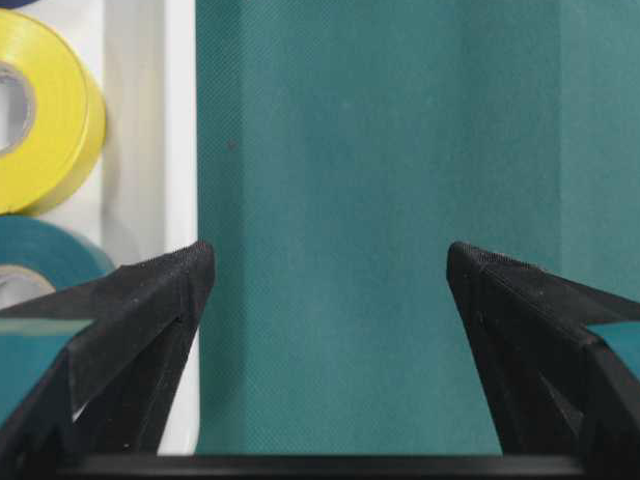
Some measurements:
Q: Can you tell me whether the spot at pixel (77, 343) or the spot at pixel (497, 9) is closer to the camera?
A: The spot at pixel (77, 343)
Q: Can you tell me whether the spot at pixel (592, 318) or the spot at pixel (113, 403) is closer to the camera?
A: The spot at pixel (592, 318)
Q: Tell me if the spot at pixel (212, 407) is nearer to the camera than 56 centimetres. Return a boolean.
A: True
